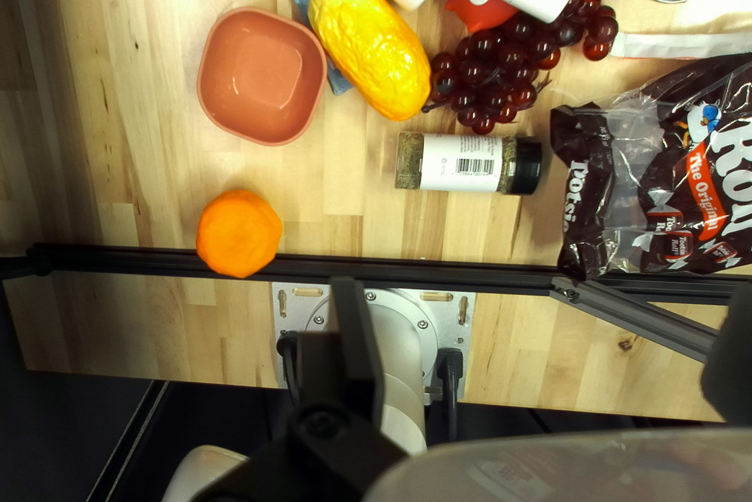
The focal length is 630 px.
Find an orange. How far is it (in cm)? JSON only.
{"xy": [240, 225], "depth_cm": 51.7}
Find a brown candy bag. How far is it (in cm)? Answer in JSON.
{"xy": [701, 160], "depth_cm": 44.6}
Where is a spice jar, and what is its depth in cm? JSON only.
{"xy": [446, 163], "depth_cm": 47.3}
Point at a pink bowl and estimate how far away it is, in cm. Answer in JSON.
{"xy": [264, 57], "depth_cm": 48.9}
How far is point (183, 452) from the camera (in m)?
1.004
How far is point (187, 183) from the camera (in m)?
0.566
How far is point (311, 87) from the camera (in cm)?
49.2
